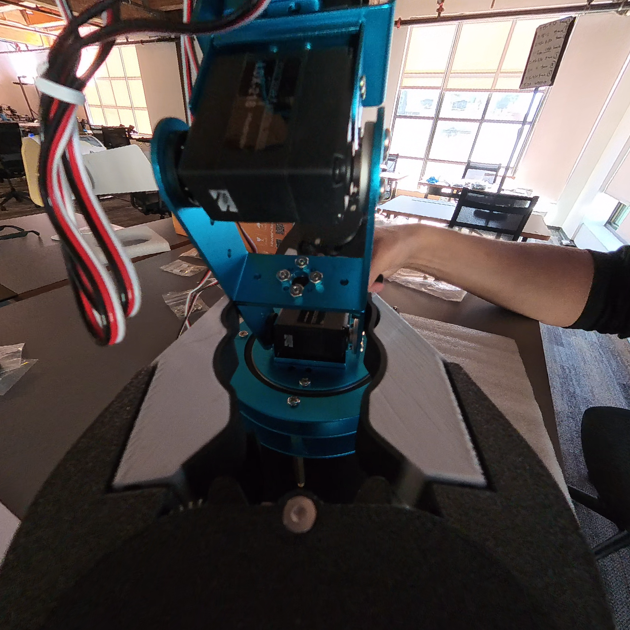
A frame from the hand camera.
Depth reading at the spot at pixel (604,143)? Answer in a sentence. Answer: Measured from the camera, the spot at pixel (604,143) is 4.16 metres away.
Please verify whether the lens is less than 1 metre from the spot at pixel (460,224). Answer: No.
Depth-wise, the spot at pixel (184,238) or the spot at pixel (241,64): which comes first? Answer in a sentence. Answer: Depth-wise, of the spot at pixel (184,238) and the spot at pixel (241,64), the nearer is the spot at pixel (241,64).
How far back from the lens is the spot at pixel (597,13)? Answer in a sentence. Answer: Relative to the camera, the spot at pixel (597,13) sits at a depth of 3.92 metres.
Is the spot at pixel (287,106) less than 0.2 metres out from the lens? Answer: Yes.
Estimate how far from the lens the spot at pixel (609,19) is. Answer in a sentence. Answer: By my estimate, the spot at pixel (609,19) is 3.88 metres from the camera.
